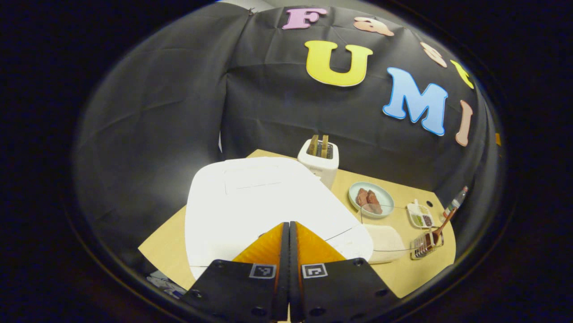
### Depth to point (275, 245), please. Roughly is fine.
0.09 metres.

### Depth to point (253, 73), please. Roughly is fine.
0.67 metres.

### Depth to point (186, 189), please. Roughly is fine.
0.72 metres.

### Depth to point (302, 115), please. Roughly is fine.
0.70 metres.

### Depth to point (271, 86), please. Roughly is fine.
0.68 metres.

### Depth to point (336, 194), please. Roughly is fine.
0.58 metres.

